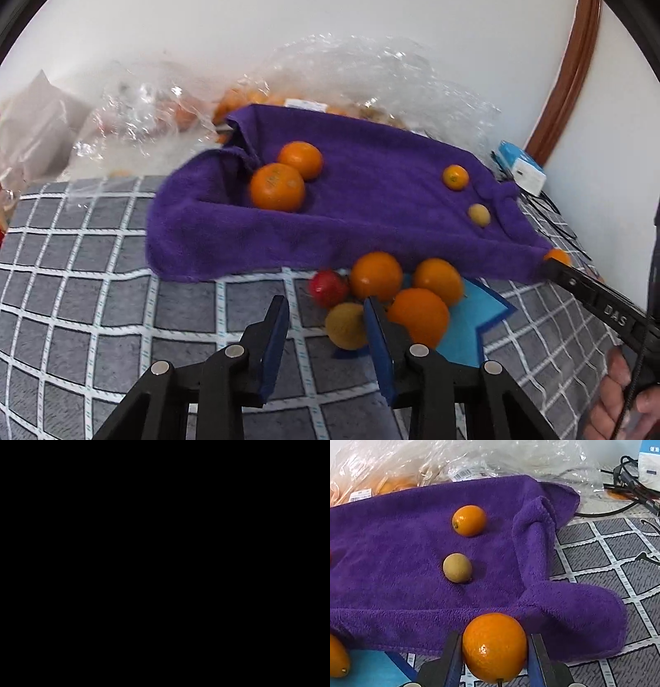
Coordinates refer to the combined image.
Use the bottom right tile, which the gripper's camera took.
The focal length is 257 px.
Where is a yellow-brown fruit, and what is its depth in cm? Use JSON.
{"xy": [457, 567], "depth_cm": 19.9}
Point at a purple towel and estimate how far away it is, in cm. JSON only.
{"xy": [390, 563], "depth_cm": 24.8}
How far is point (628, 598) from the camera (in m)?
0.176
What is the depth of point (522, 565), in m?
0.200
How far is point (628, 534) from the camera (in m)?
0.226
